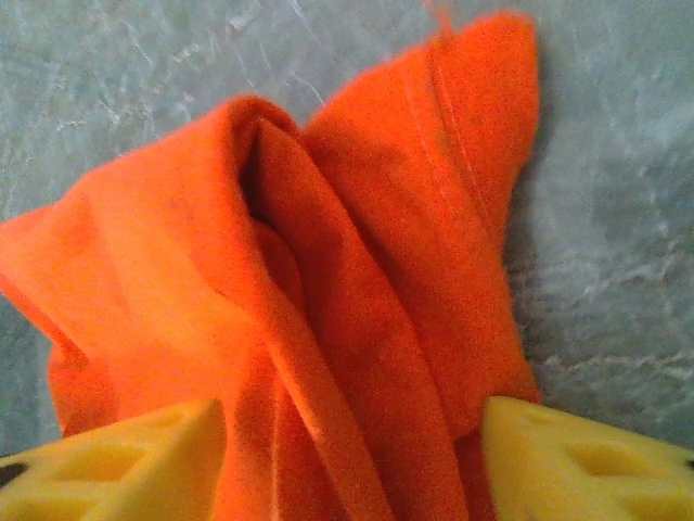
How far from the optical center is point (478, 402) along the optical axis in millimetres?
93

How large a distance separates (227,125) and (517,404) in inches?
3.29

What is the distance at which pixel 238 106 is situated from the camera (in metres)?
0.09

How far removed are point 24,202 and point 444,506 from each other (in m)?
0.28

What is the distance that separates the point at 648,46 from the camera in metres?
0.08

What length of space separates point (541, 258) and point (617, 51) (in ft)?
0.14

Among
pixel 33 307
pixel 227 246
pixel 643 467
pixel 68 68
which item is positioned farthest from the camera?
pixel 68 68

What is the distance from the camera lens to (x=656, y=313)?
82mm

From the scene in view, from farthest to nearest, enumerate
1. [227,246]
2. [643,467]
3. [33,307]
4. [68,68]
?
[68,68], [33,307], [227,246], [643,467]

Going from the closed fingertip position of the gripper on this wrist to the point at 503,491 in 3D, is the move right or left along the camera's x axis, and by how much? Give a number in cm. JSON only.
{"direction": "right", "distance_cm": 2.9}

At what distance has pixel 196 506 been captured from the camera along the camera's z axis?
0.08m

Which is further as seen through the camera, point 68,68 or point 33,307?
point 68,68

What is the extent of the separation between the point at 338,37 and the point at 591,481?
11.5 centimetres

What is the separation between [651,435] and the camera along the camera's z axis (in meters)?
0.08

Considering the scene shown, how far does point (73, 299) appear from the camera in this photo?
14.0cm

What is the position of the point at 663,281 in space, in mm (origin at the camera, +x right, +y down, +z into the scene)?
(60, 5, 80)

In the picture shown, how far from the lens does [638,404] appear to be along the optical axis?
3.34 inches

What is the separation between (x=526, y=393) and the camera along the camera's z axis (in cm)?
9.2

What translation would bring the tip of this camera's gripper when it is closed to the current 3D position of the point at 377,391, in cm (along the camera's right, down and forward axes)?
(0.6, -0.4, 0.4)

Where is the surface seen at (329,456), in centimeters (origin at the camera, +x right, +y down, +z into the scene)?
(-0.5, 4.0, 8.5)

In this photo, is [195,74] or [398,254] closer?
[398,254]

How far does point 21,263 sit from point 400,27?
138 mm

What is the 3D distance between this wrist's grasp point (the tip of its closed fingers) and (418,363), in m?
0.02

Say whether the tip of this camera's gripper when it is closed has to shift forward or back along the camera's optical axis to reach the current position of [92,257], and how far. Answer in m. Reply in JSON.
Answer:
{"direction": "forward", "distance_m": 0.033}

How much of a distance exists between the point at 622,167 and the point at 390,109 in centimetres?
5.0

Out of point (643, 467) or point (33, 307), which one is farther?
point (33, 307)

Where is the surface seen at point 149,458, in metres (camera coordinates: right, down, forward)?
(-0.032, 0.031, 0.066)
